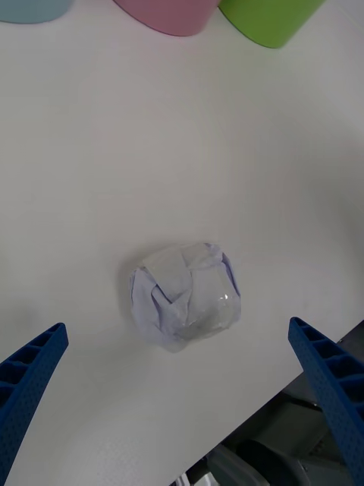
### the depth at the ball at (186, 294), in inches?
7.3 inches.

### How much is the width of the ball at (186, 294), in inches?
3.0 inches.

